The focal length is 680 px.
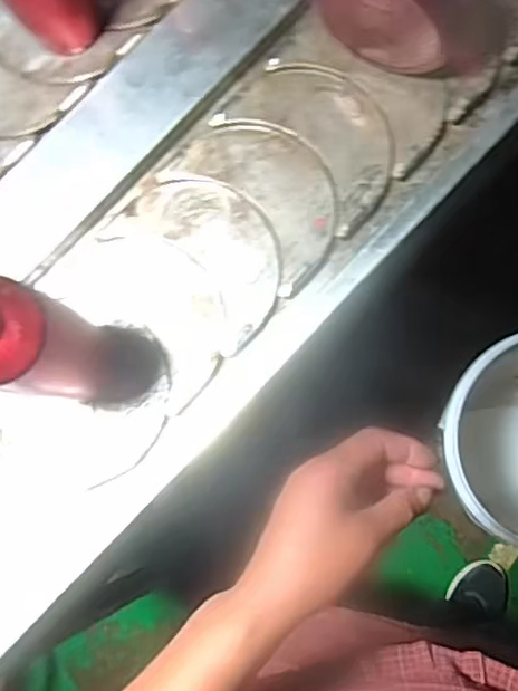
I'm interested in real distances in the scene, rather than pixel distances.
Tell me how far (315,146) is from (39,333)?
0.32 meters

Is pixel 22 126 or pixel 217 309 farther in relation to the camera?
pixel 22 126

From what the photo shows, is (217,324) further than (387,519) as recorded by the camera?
Yes

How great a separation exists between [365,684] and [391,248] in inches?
14.60

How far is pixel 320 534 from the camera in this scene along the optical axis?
0.36 metres

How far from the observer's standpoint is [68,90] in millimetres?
711

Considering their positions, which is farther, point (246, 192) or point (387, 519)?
point (246, 192)

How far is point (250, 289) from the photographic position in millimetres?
649

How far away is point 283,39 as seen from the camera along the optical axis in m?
0.69

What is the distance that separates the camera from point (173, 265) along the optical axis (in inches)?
26.32

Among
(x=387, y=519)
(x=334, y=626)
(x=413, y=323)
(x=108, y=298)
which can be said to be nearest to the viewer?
(x=387, y=519)

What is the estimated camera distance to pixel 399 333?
3.256 ft

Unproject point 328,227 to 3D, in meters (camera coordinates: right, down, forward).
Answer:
(0.067, -0.110, 0.641)

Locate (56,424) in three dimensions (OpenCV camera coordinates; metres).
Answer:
(-0.190, 0.077, 0.669)

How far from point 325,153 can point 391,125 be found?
0.221ft

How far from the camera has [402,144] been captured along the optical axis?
0.64 m

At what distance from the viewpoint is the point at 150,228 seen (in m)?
0.68

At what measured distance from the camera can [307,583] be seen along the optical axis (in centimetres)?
35.0

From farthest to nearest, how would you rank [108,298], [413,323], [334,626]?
[413,323] > [108,298] > [334,626]

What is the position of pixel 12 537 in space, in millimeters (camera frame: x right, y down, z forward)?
(-234, 186, 672)

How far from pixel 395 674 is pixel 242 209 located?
43.5 cm

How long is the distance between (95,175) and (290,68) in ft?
0.71

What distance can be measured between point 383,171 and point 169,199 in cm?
20.7
